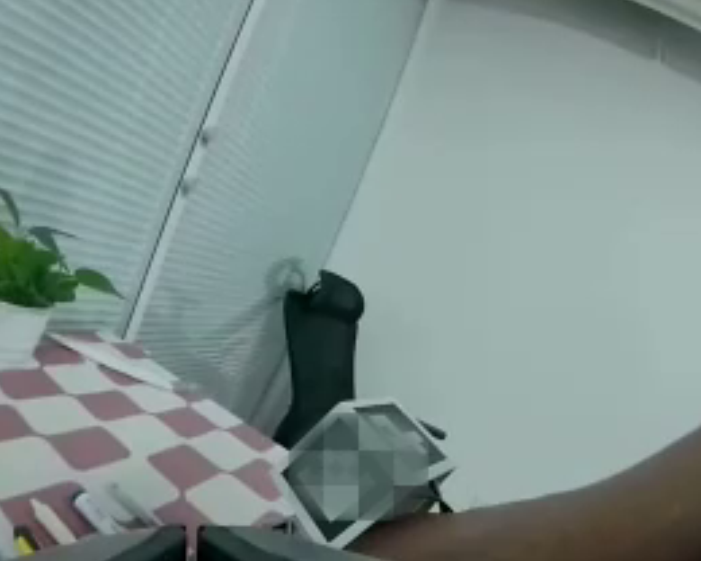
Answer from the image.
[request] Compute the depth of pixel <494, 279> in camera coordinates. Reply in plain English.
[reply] It's about 70.6in away.
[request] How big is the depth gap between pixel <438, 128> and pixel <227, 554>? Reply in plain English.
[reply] My estimate is 70.1in.
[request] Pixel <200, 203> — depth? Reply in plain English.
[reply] Around 34.2in.
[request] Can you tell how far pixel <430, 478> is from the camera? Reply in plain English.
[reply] It's roughly 8.7in from the lens.
